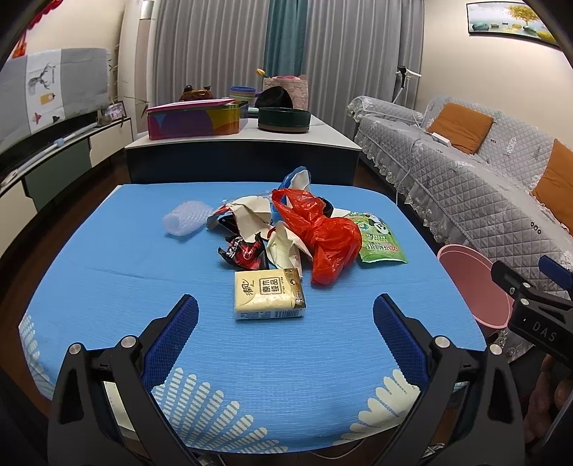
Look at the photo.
**Question:** What depth does the camera see point <404, 195> at? Reply in plain English.
**Answer:** Roughly 42 in.

**Question:** Could you figure out which of point <187, 125> and point <393, 112> is farther away? Reply in plain English.
**Answer:** It would be point <393, 112>.

**Question:** is point <295, 339> nearer to camera compared to point <191, 110>
**Answer:** yes

**Question:** Guess how far point <416, 115> is from the lens. Reply in plain English.
**Answer:** Estimated at 62 in.

**Question:** i need the depth for point <362, 58>
Reply in plain English.
**Answer:** Its depth is about 66 in.

**Question:** How far do you reckon point <187, 125> is from point <362, 58>? Reply in plain English.
**Answer:** Just about 89 in.

